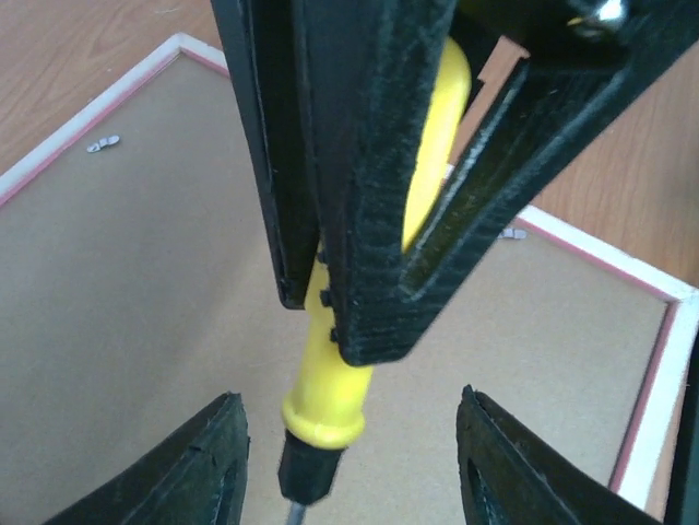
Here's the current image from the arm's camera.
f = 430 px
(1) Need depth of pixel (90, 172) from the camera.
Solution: About 0.303 meters.
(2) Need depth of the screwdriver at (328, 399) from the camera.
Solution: About 0.087 meters.
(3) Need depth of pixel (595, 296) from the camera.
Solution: About 0.278 meters.
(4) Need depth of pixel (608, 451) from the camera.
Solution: About 0.238 meters.
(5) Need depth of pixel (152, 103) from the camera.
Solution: About 0.333 meters.
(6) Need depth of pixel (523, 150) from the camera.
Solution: About 0.069 meters.
